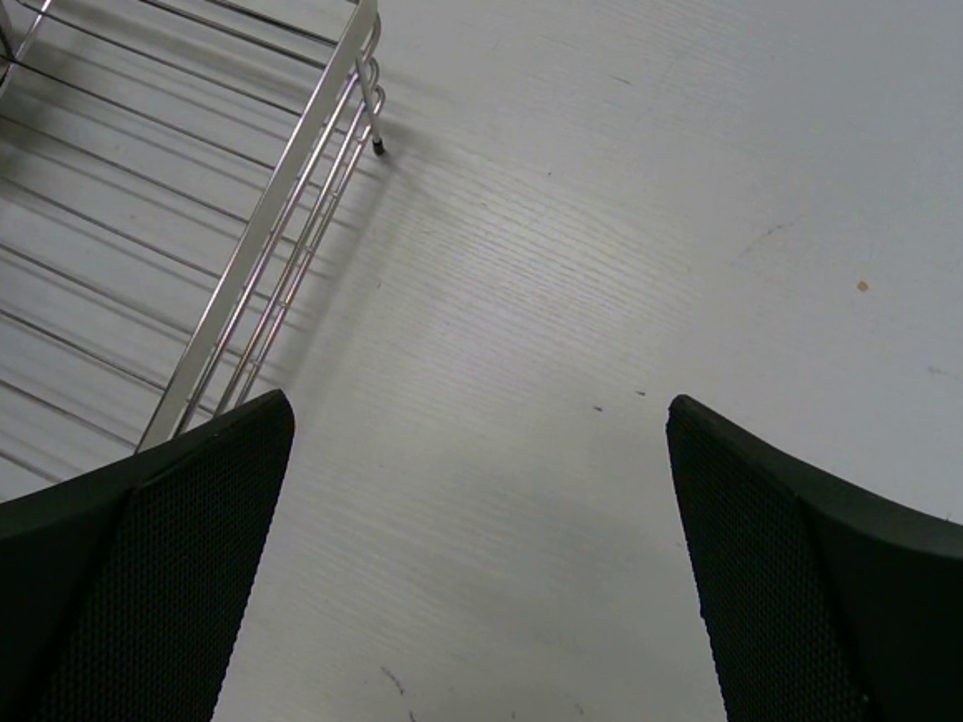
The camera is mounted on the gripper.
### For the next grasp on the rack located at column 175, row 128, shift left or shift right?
Left

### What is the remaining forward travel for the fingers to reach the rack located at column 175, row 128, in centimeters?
21.9 cm

